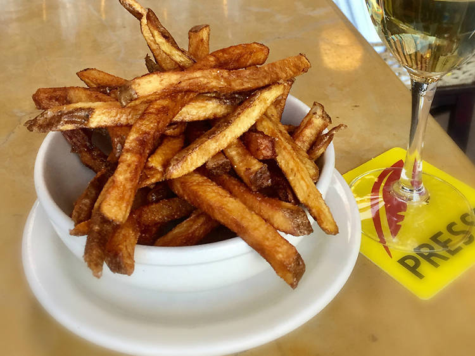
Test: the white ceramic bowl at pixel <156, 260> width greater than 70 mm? yes
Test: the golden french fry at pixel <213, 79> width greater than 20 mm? no
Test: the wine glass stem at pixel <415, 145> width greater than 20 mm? no
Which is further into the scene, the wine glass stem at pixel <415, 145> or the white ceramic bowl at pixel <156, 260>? the wine glass stem
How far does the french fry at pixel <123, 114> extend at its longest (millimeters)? 98 mm
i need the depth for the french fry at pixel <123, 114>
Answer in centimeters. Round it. 34 cm
